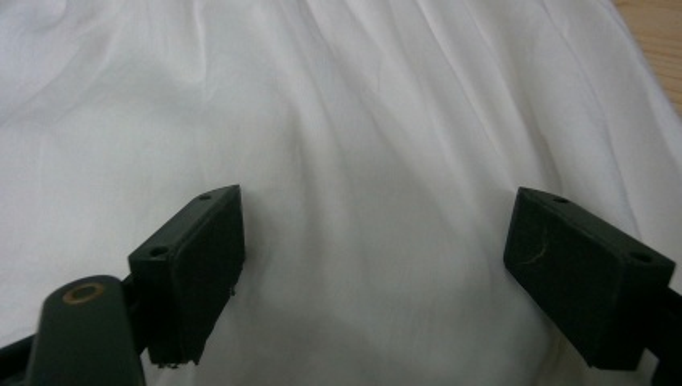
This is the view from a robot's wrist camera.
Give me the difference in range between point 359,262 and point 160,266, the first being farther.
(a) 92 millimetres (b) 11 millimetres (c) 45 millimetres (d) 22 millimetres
c
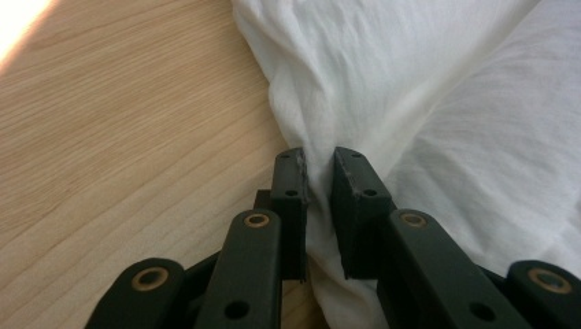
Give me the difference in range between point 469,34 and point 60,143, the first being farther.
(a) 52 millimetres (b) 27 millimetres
b
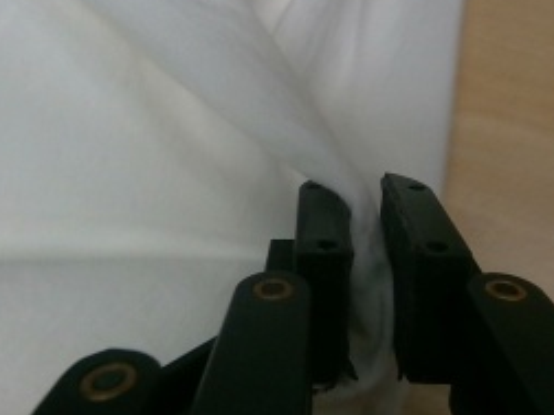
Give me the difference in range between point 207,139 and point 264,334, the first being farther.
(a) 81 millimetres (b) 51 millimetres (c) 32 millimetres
a
